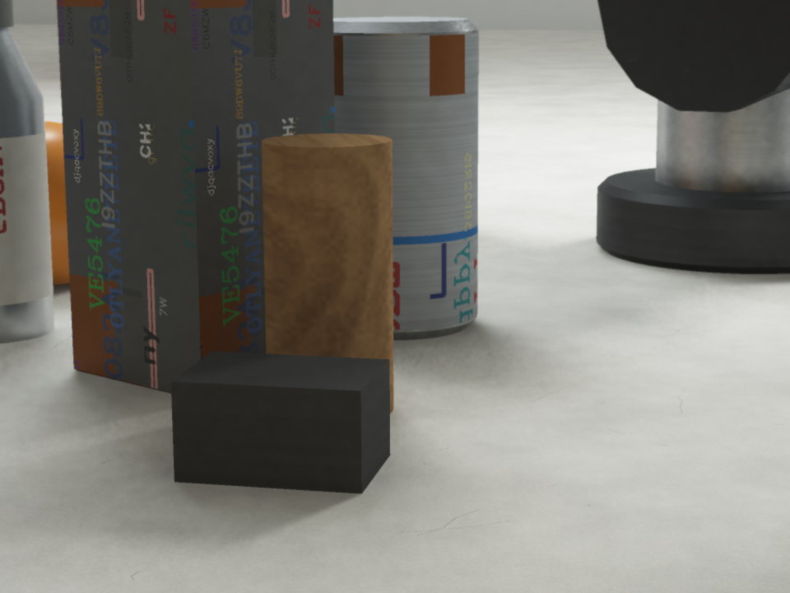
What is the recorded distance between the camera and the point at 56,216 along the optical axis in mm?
706

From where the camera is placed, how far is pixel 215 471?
45.7cm

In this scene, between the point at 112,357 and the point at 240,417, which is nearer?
the point at 240,417

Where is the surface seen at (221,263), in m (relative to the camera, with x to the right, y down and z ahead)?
(-0.058, -0.011, 0.544)

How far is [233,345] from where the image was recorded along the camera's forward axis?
552mm

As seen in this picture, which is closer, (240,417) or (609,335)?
(240,417)

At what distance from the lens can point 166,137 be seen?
53.5cm

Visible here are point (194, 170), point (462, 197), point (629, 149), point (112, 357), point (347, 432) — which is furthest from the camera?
point (629, 149)

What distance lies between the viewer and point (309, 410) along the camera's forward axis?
448mm

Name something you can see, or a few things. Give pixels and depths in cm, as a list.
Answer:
- cylinder [328, 245]: 50.4 cm

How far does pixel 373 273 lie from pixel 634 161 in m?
0.72

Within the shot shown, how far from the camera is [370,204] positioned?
50.7 centimetres

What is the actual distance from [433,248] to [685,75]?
0.669 feet

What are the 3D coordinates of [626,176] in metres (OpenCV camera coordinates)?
(0.120, -0.062, 0.841)

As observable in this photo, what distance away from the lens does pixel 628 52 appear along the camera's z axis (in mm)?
776

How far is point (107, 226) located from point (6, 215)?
78 mm

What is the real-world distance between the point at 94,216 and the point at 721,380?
22.6cm

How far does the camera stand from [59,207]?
70.6 centimetres
